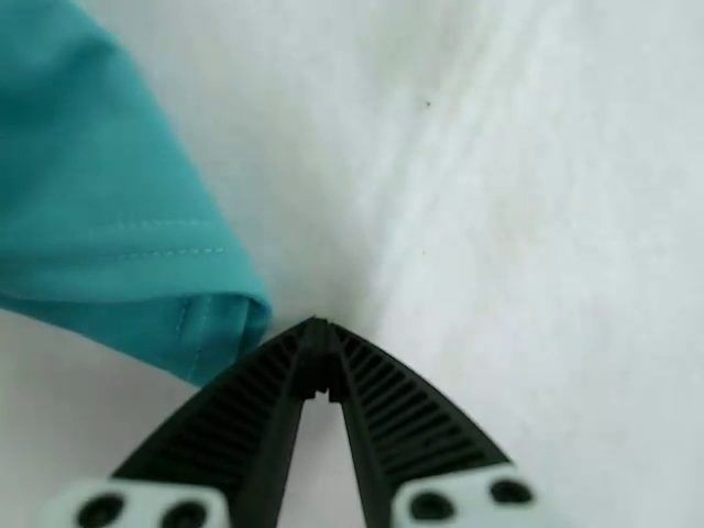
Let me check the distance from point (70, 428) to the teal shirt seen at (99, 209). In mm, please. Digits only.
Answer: 76
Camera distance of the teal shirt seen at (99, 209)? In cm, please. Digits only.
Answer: 10.5
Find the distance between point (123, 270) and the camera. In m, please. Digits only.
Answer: 0.107
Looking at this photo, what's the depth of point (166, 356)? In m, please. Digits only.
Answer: 0.119
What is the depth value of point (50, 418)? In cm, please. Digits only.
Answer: 14.3
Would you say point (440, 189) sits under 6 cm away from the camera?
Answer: Nope
